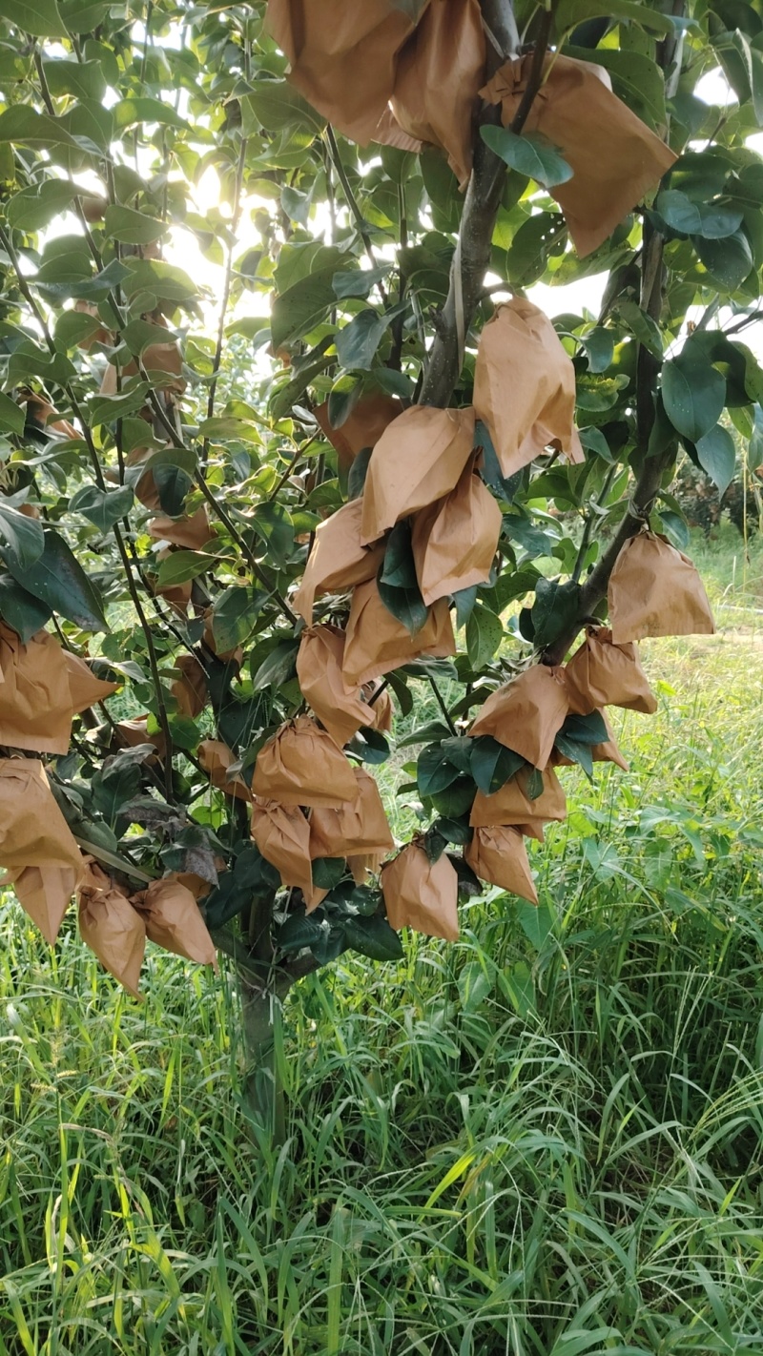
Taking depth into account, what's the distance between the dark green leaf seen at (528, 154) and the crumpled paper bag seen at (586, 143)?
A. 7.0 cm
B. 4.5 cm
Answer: A
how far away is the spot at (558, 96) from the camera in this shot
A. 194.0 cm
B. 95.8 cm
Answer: B
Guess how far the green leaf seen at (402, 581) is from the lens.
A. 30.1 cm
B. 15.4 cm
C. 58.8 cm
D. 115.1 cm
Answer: D
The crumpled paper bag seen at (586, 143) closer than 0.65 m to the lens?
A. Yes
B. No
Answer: B
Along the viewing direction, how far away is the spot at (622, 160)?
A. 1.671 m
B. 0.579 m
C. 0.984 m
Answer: C
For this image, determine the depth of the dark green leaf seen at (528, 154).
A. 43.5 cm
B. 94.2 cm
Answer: B
